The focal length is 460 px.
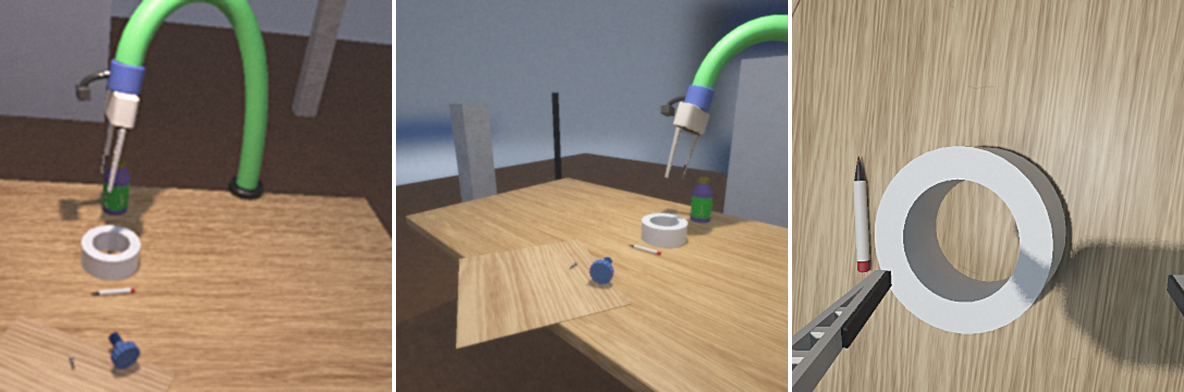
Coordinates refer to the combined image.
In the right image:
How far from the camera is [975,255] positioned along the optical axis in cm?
33.2

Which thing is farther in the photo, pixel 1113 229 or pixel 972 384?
pixel 972 384

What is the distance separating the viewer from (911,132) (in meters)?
0.340

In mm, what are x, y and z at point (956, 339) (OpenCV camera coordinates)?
(-22, 106, 343)

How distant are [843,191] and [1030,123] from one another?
0.154 metres

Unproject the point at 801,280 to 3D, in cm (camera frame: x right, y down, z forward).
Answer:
(-14.7, 6.7, 38.2)

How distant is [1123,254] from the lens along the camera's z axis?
298mm

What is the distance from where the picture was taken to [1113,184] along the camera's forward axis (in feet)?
0.972

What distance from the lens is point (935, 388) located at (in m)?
0.353

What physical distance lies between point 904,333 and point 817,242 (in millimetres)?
99

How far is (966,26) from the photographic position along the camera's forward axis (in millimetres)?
319

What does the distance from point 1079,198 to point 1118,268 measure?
0.054 m

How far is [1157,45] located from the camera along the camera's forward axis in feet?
0.919

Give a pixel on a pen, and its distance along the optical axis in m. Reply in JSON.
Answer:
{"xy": [860, 219], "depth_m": 0.350}

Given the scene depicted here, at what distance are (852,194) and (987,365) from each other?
0.163 metres

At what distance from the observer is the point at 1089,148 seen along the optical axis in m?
0.299
